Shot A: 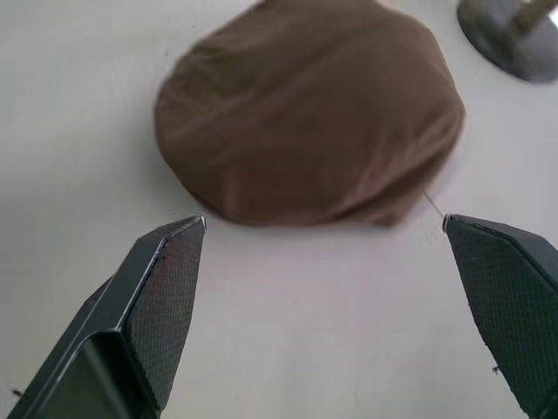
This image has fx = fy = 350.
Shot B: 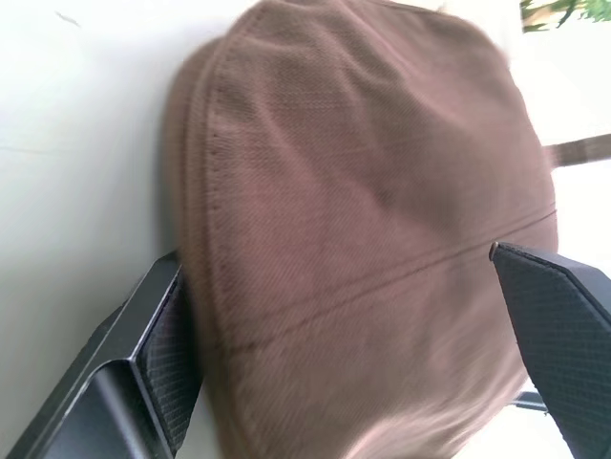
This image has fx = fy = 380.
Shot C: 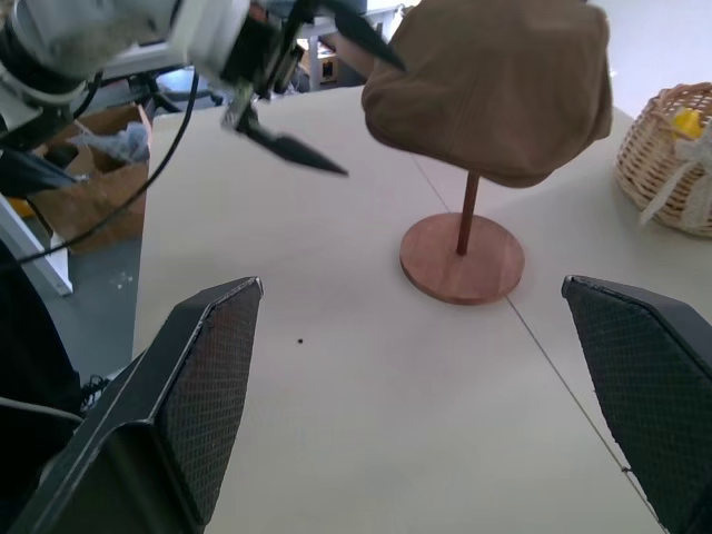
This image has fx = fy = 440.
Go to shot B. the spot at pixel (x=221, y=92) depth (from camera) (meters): 0.078
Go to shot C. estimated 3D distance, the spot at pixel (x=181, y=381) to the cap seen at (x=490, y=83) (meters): 0.329
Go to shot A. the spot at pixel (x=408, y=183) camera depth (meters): 0.232
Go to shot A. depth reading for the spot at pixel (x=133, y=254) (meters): 0.073
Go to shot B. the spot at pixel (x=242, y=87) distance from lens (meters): 0.082
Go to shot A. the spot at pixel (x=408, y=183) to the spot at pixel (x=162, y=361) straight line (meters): 0.203
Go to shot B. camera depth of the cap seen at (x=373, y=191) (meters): 0.106
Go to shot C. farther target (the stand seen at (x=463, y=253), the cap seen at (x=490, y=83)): stand
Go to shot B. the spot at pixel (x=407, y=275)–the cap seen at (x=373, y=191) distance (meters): 0.026
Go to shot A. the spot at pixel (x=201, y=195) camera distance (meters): 0.219
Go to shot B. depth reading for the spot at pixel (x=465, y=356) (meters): 0.124
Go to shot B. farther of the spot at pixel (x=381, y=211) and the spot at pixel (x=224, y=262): spot at pixel (x=381, y=211)
